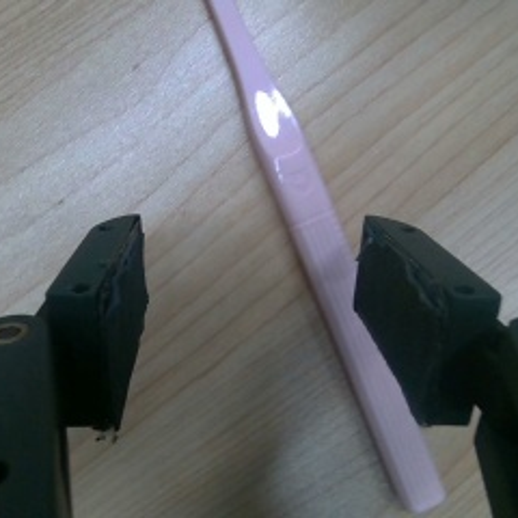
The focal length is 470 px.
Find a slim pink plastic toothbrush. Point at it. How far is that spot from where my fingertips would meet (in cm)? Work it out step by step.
Where the fingertips would meet: at (264, 267), depth ≈ 11.2 cm
Slim pink plastic toothbrush: at (281, 145), depth ≈ 12.4 cm
Ahead = object depth − fingertip depth = 12.4 − 11.2 = 1.2 cm
Right of the fingertips ≈ 0.6 cm
Down from the fingertips ≈ -3.2 cm
Straight-line distance = √(ahead² + right² + down²) = √(1.2² + 0.6² + (-3.2)²) = 3.5 cm
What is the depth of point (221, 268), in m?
0.127
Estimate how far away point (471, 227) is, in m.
0.134
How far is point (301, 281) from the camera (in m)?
0.129
